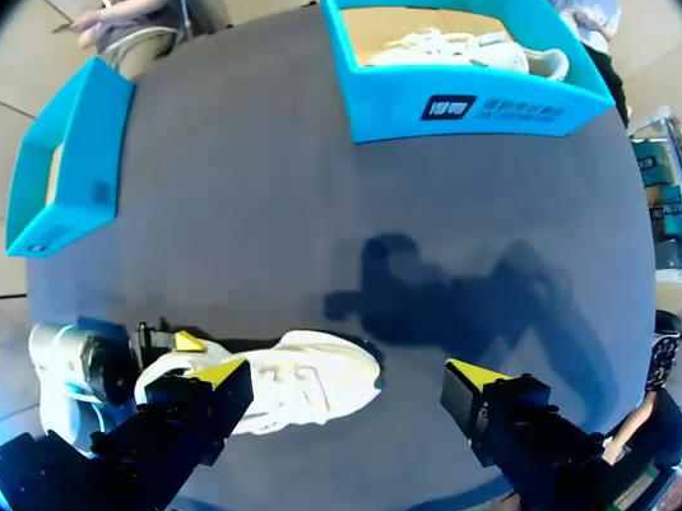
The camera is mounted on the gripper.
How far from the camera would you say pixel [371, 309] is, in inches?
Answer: 12.3 inches
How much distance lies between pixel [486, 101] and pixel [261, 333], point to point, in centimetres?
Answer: 38.1 centimetres
